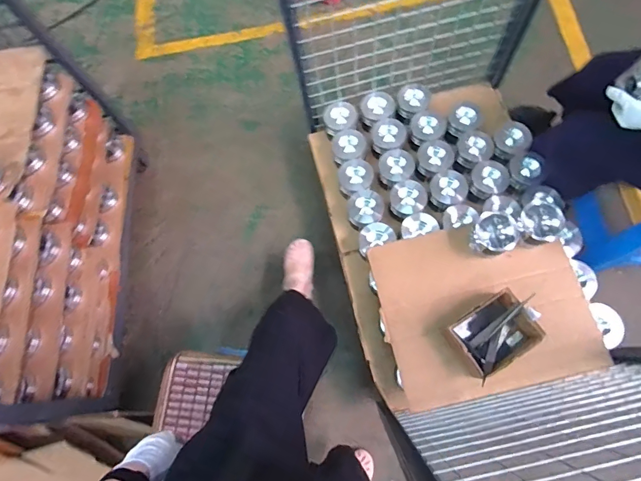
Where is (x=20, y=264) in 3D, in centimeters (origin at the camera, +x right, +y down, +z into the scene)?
(-75.9, 6.1, 98.6)

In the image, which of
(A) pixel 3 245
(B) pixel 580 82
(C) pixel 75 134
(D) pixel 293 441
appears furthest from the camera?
(C) pixel 75 134

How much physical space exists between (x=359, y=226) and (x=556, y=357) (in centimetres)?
65.9

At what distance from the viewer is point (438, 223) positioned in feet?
3.817

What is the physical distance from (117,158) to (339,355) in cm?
108.2

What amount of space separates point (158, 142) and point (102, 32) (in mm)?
892

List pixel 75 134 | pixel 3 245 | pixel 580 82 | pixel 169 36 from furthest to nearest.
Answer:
1. pixel 169 36
2. pixel 75 134
3. pixel 580 82
4. pixel 3 245

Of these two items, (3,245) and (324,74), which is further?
(324,74)

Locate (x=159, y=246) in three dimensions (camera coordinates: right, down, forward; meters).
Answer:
(-0.651, 0.023, 1.577)

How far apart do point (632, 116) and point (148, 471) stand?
1148 mm

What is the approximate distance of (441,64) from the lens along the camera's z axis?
1.270 meters

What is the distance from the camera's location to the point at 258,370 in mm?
686

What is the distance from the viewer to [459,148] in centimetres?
126.3

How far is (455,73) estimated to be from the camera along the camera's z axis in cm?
132.8

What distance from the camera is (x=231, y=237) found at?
1.570 metres

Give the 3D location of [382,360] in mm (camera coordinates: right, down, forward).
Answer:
(180, 347, 1127)

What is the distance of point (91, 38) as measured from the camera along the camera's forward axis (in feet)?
6.821

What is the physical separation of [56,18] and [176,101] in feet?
2.720

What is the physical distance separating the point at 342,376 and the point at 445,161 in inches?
31.56

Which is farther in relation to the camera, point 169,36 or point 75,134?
point 169,36

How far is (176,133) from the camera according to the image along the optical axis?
1728mm

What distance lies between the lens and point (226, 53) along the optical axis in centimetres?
182.9

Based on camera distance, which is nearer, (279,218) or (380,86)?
(380,86)
